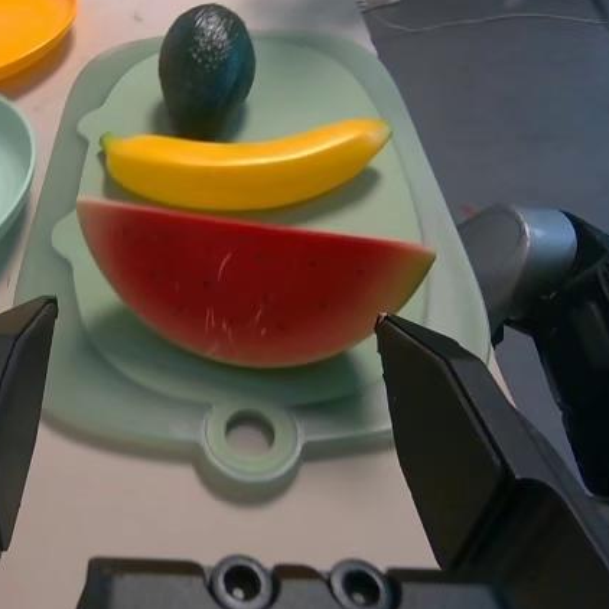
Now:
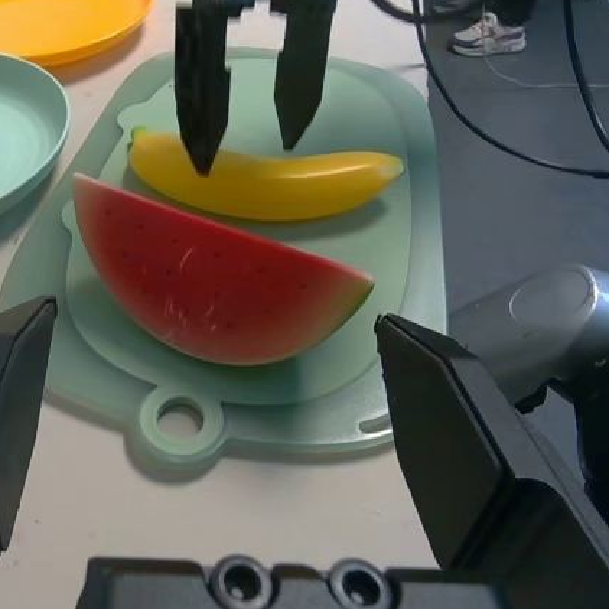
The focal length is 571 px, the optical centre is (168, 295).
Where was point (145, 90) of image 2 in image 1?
[96, 94]
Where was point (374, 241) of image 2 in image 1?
[378, 209]
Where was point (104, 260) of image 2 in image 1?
[129, 284]
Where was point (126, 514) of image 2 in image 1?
[224, 549]
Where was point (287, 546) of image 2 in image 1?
[398, 541]
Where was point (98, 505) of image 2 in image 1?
[192, 547]
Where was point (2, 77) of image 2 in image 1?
out of view
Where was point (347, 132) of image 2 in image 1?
[314, 103]
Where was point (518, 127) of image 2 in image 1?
[416, 71]
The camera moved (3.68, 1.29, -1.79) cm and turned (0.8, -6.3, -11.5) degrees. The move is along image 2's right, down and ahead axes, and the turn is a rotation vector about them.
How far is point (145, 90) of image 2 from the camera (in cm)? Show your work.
Same point in image 1: (96, 94)
Lens distortion: small
Without the rotation = (96, 94) rotated by (-0.8, 6.3, 11.5) degrees = (199, 100)
Shift in x = 199 − 145 = 54 px
Pixels from centre = 199 − 168 = 31 px
Depth = (focal length × move right − pixels from centre × move ahead) / shift = (571 × 3.68 − 31 × (-1.79)) / 54 = (2101.28 − (-55.49)) / 54 = 2156.77 / 54 = 39.9 cm
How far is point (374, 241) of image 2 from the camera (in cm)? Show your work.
Same point in image 1: (378, 209)
Lens distortion: small
Without the rotation = (378, 209) rotated by (-0.8, 6.3, 11.5) degrees = (465, 265)
Shift in x = 465 − 374 = 91 px
Pixels from centre = 465 − 168 = 297 px
Depth = (focal length × move right − pixels from centre × move ahead) / shift = (571 × 3.68 − 297 × (-1.79)) / 91 = (2101.28 − (-531.63)) / 91 = 2632.91 / 91 = 28.9 cm
